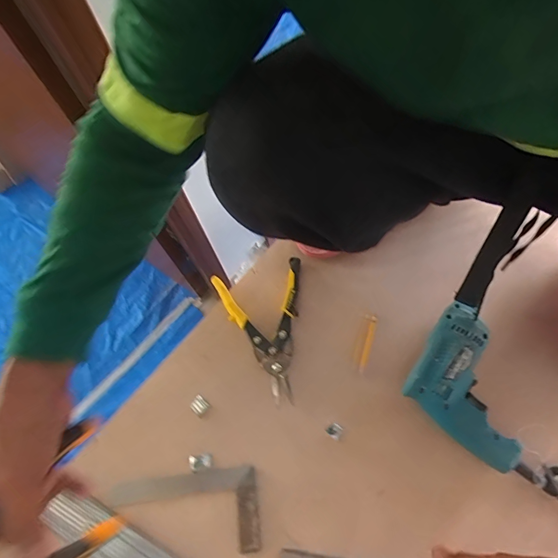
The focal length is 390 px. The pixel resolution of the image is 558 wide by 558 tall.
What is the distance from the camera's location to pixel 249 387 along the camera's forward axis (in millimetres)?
573

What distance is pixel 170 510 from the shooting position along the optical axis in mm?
513

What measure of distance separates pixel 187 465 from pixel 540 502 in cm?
47.0

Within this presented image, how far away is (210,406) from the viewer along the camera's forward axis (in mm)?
568

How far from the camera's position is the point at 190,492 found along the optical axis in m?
0.520

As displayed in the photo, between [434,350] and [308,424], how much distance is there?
20.7 centimetres

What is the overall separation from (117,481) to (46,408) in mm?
256

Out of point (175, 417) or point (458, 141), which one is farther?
point (175, 417)

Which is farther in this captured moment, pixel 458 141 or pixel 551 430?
pixel 551 430

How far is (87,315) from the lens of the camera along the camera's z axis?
363 millimetres

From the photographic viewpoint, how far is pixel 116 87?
334mm

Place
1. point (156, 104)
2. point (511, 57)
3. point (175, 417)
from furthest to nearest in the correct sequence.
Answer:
point (175, 417)
point (156, 104)
point (511, 57)

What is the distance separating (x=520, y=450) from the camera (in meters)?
0.475

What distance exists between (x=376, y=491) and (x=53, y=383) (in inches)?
16.46

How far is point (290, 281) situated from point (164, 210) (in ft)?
0.875

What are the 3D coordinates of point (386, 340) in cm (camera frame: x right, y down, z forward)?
(16.9, 9.8, 58.8)

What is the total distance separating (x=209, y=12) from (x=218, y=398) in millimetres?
472

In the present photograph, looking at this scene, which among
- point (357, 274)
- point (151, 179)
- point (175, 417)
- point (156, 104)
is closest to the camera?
point (156, 104)

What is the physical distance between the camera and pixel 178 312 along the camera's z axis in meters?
1.425

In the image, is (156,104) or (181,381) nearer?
(156,104)

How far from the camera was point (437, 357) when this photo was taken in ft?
1.677

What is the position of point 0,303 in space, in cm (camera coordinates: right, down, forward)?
(-98.0, 9.0, 143.0)

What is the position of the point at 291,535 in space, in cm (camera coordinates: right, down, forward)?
(1.7, 33.3, 48.4)
